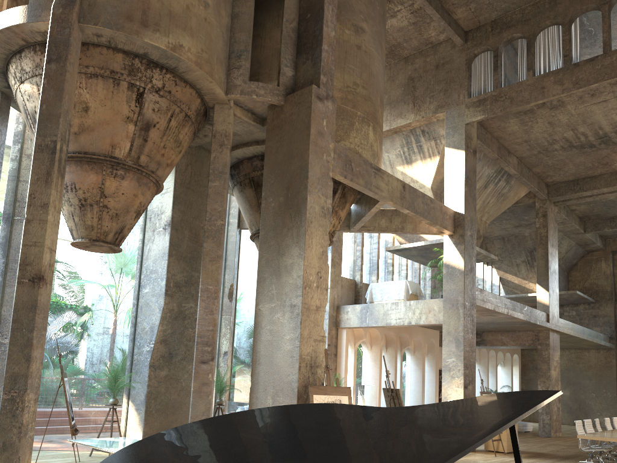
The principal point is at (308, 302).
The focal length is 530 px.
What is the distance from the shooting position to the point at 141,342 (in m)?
10.8

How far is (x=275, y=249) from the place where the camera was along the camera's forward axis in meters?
8.87

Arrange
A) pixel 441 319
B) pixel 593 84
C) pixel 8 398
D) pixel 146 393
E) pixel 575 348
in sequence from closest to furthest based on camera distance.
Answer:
pixel 8 398
pixel 146 393
pixel 593 84
pixel 441 319
pixel 575 348

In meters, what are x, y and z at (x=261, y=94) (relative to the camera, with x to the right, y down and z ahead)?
(-0.81, -3.57, 9.06)

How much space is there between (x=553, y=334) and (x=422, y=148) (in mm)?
8768

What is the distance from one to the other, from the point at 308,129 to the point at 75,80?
11.6 feet

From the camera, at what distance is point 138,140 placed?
8444mm

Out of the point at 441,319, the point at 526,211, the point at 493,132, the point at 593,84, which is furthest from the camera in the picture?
the point at 526,211

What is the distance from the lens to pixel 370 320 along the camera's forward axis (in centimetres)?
1624

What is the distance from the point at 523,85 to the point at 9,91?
38.5ft

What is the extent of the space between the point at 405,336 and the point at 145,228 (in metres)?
11.4

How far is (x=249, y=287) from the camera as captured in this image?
192ft

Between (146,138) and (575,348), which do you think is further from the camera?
(575,348)

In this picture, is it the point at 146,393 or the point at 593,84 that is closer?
the point at 146,393

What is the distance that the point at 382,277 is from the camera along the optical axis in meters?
57.7

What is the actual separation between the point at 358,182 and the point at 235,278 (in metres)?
5.01

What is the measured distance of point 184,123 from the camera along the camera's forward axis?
9030 millimetres

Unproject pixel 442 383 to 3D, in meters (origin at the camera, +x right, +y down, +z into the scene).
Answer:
(3.53, 2.10, 13.94)

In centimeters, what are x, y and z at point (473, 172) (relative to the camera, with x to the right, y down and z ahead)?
(462, -366, 1478)

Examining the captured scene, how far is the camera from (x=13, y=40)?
778cm

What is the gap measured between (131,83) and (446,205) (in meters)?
9.22

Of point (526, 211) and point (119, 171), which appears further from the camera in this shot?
point (526, 211)

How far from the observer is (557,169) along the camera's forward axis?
18.7 metres
